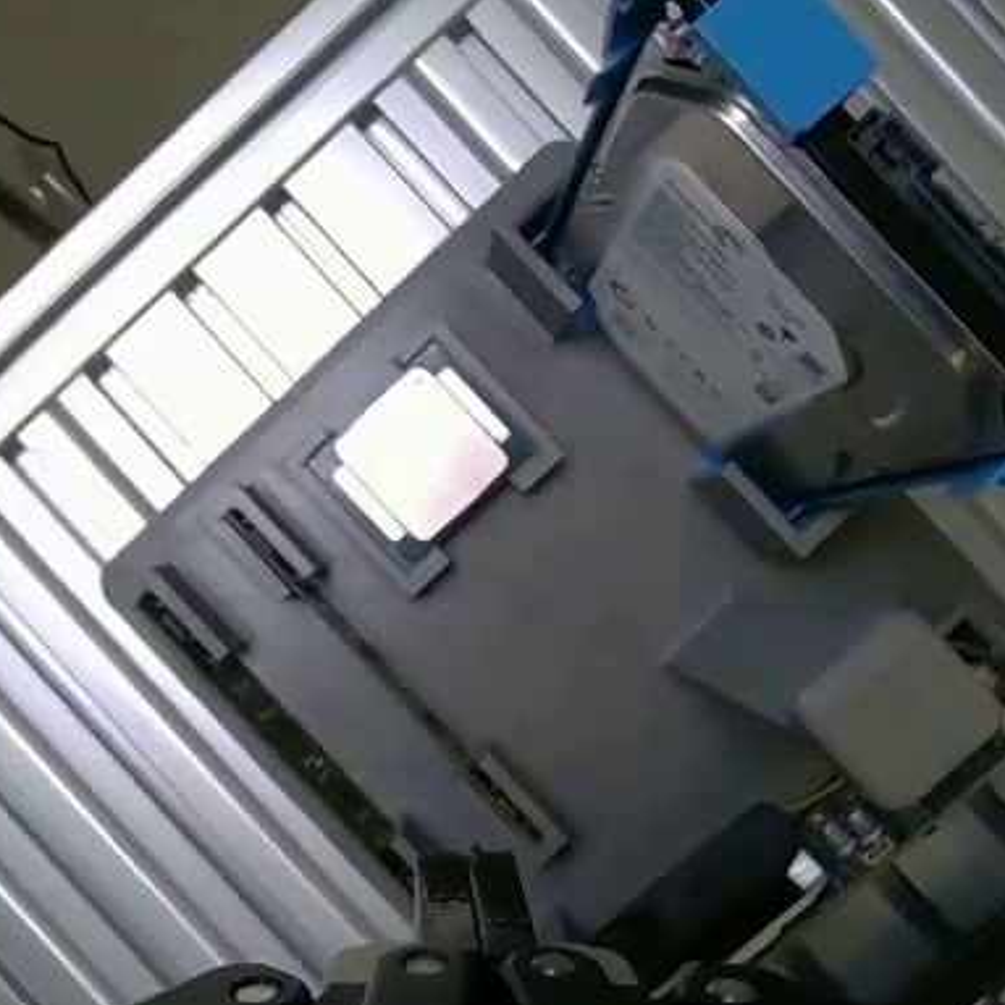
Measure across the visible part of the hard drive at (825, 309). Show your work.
Real span ≈ 9.5 cm
Opposite edges: (627, 97), (965, 460)
Span in the image = √((965 − 627)² + (460 − 97)²) = 496 px
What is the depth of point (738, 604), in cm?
31.5
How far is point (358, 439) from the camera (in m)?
0.311
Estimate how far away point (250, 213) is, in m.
0.333
